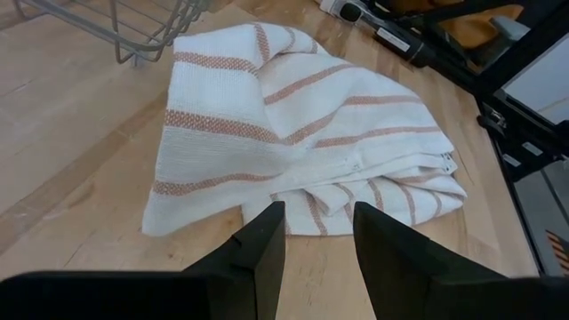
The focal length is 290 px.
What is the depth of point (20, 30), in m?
0.21
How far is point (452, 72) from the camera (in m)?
0.56
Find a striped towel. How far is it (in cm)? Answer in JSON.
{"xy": [284, 124], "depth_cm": 17.8}
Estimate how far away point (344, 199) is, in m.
0.23
